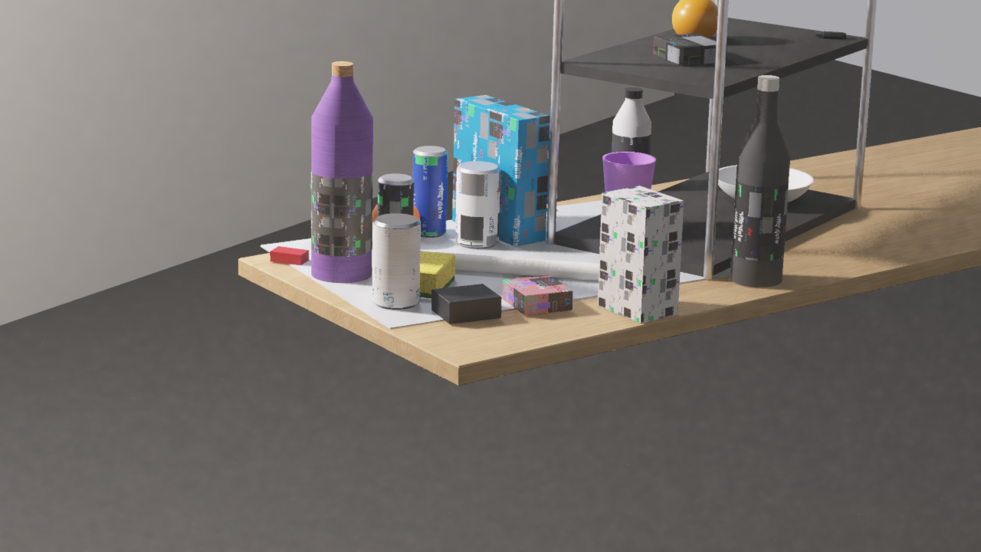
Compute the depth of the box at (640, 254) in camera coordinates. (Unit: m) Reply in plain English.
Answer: Looks like 3.03 m.
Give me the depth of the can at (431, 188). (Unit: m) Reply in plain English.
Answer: It's 3.39 m away.
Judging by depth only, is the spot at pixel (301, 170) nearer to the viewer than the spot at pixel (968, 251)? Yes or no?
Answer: No.
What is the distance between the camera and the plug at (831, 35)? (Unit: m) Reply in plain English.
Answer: About 3.53 m.
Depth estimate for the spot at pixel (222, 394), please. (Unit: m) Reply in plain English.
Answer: About 5.24 m.
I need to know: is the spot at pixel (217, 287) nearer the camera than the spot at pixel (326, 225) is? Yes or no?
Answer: No.
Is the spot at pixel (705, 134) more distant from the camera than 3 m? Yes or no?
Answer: Yes.
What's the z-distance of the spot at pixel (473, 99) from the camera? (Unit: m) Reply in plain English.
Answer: I'd say 3.45 m.
